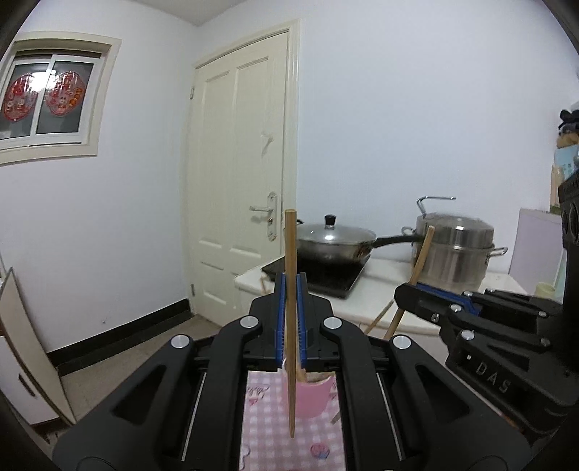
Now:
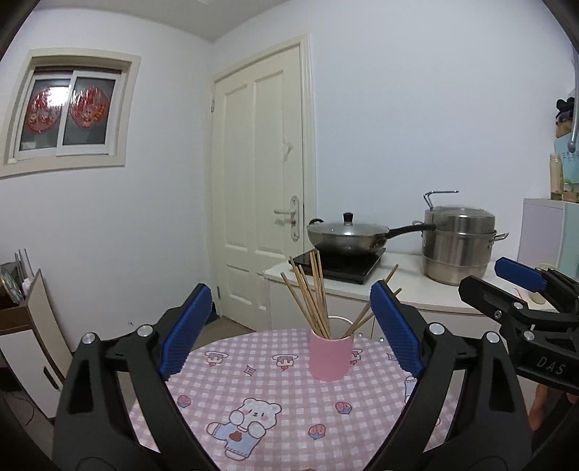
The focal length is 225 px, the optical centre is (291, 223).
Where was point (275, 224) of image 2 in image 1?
[251, 222]
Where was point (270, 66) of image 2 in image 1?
[255, 52]
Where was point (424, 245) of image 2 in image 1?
[414, 256]
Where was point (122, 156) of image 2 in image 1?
[95, 145]
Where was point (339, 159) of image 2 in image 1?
[322, 155]
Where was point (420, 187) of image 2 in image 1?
[411, 189]
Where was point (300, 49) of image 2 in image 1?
[288, 35]
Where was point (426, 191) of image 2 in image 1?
[419, 196]
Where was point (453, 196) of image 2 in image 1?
[450, 203]
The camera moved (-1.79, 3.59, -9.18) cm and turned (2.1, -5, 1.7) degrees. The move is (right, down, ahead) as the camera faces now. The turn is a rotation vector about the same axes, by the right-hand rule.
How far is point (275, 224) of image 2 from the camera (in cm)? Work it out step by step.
Same point in image 1: (251, 222)
Lens distortion: small
Corrected for the turn = (251, 222) rotated by (-2.1, 5, -1.7) degrees = (271, 231)
Disparity in y = 231 - 224 = 7 px, too small to triangulate
Estimated depth ≈ 134.5 cm
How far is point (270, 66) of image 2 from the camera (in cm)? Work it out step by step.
Same point in image 1: (255, 52)
Lens distortion: too large to triangulate
Estimated depth ≈ 122.6 cm
